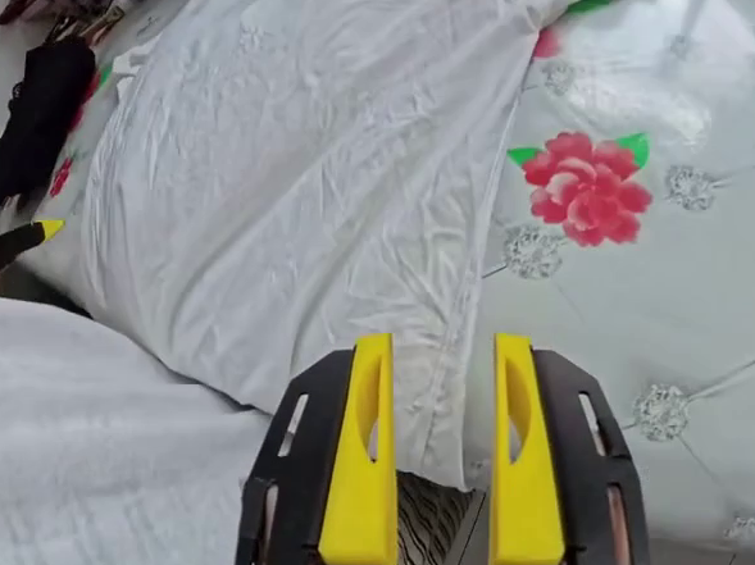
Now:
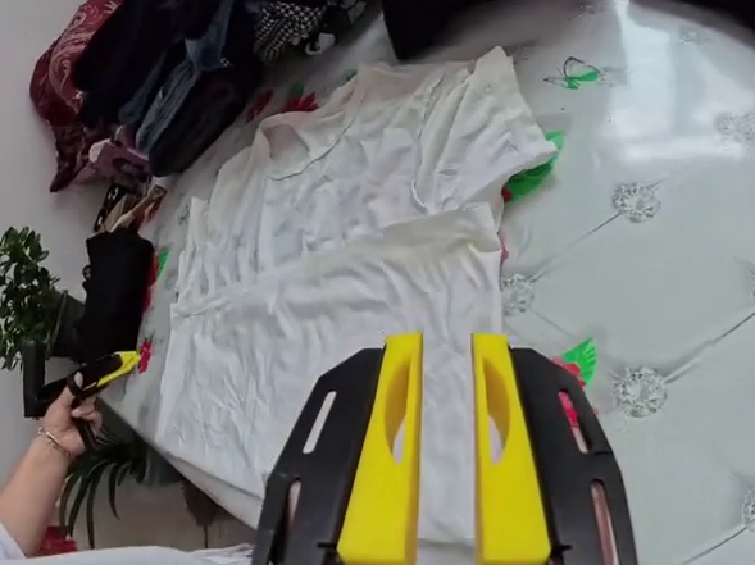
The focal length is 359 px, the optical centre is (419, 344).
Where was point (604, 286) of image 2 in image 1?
[656, 95]
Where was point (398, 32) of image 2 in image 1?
out of view
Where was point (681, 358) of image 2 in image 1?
[724, 171]
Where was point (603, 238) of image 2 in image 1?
[654, 63]
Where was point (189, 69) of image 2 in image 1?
out of view
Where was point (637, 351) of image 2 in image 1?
[687, 153]
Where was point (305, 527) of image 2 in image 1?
on the gripper
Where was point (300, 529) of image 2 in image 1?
on the gripper
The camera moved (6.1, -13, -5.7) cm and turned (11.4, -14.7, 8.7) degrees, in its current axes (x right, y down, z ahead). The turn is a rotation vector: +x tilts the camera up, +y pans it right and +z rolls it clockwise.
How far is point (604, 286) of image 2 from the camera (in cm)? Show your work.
In image 1: (656, 95)
Lens distortion: too large to triangulate
Estimated depth ≈ 23.6 cm
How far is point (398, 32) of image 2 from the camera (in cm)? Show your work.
In image 1: out of view, so can't triangulate
Estimated depth ≈ 38.8 cm
